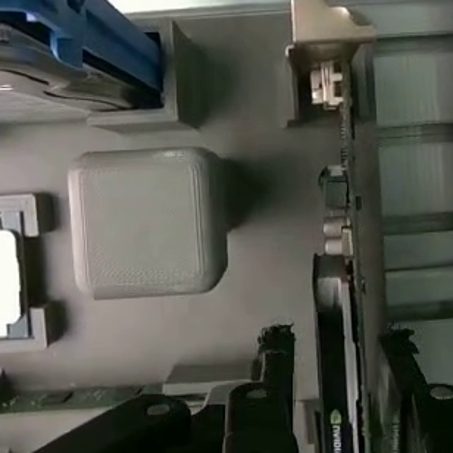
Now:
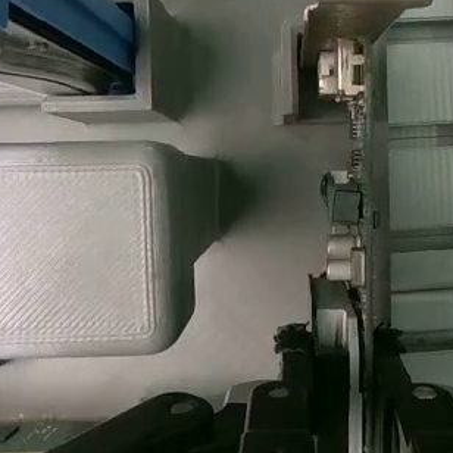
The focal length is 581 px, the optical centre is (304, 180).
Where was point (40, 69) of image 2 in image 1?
[90, 92]
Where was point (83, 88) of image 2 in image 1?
[121, 105]
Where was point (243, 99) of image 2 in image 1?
[252, 108]
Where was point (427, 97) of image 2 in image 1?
[410, 102]
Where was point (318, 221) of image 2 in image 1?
[318, 207]
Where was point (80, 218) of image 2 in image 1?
[151, 203]
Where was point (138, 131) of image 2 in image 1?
[164, 138]
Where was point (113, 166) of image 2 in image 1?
[173, 167]
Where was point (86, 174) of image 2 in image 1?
[154, 173]
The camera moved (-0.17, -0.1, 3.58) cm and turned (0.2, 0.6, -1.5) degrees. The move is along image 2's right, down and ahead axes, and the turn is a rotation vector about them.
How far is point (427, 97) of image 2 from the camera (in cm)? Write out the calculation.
Same point in image 1: (410, 102)
Lens distortion: small
With the camera's turn undone = (410, 102) rotated by (-0.2, -0.6, 1.5) degrees = (406, 107)
Shift in x = 406 - 427 = -21 px
Pixels from centre = 406 - 304 = 102 px
Depth = (focal length * move right - pixels from centre * move ahead) / shift = (581 * (-0.17) - 102 * 3.58) / (-21) = (-98.77 - 365.16) / (-21) = -463.93 / (-21) = 22.1 cm
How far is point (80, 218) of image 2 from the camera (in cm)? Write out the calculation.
Same point in image 1: (151, 203)
Lens distortion: small
With the camera's turn undone = (151, 203) rotated by (-0.2, -0.6, 1.5) degrees = (144, 201)
Shift in x = 144 - 80 = 64 px
Pixels from centre = 144 - 304 = -160 px
Depth = (focal length * move right - pixels from centre * move ahead) / shift = (581 * (-0.17) - (-160) * 3.58) / 64 = (-98.77 - (-572.8)) / 64 = 474.03 / 64 = 7.4 cm
